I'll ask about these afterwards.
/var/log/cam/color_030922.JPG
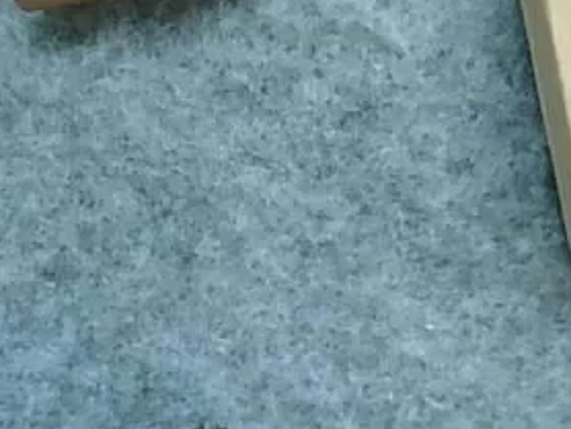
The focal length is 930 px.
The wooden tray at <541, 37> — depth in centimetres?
13.4 centimeters
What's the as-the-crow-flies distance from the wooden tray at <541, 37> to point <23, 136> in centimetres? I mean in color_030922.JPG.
7.4 centimeters
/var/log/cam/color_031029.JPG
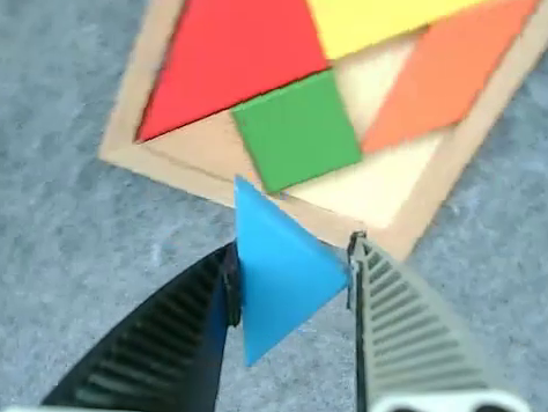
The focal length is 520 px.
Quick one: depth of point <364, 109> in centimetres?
18.4 centimeters
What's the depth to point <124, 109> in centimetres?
17.8 centimeters
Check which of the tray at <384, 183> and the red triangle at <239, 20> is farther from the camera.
the tray
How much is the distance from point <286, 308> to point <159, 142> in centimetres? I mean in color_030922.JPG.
3.0 centimeters
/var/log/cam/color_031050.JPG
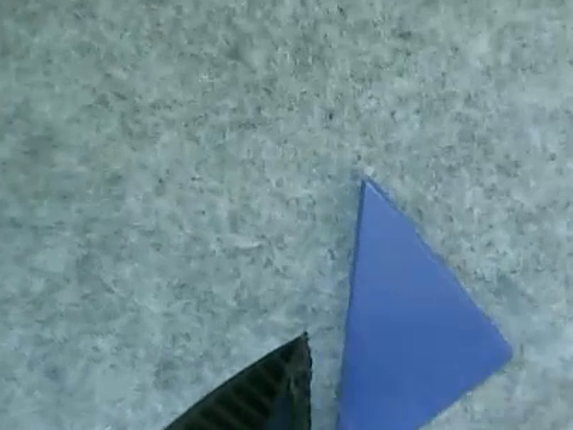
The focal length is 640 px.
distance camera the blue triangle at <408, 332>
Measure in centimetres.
13.3 centimeters
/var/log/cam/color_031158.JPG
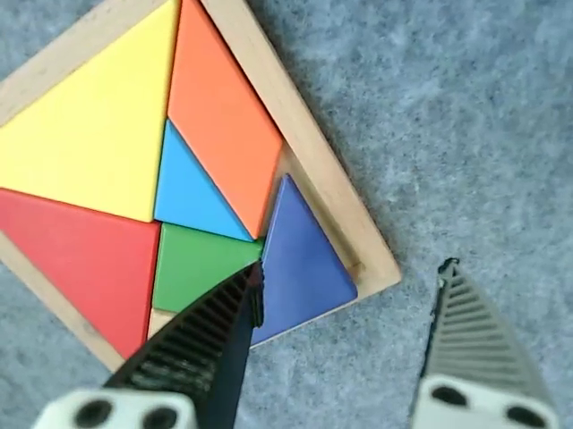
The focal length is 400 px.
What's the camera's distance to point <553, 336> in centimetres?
16.0 centimeters
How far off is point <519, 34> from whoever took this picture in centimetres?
11.6 centimeters
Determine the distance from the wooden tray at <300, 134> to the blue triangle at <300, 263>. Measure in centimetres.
4.4 centimeters
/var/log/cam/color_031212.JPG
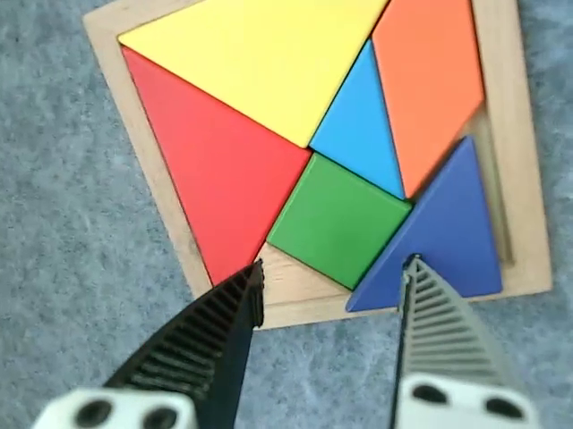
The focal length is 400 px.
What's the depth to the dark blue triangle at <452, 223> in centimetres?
12.5 centimeters
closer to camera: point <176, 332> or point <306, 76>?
point <176, 332>
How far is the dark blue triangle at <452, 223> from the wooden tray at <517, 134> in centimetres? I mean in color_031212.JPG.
3.1 centimeters
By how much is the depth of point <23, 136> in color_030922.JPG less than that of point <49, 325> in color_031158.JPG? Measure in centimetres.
3.6 centimeters
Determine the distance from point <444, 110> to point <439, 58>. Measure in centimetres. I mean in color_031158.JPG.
1.6 centimeters
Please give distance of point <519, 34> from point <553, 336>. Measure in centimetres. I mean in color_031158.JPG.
11.6 centimeters
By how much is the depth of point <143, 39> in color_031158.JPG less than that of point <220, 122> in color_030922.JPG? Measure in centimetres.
2.3 centimeters
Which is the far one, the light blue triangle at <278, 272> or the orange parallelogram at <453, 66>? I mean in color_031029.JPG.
the orange parallelogram
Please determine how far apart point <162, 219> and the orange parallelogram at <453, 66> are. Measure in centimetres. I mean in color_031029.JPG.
12.2 centimeters
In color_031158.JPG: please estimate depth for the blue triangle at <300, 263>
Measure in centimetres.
13.9 centimeters
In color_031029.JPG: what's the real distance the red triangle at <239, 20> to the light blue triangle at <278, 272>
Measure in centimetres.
8.4 centimeters
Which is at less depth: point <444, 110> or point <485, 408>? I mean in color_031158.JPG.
point <485, 408>
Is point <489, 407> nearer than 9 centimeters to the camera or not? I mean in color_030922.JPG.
no
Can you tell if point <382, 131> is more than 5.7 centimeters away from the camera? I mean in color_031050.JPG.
yes
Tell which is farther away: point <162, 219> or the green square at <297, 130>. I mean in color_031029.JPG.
point <162, 219>
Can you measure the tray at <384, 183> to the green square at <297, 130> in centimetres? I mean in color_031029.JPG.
4.2 centimeters
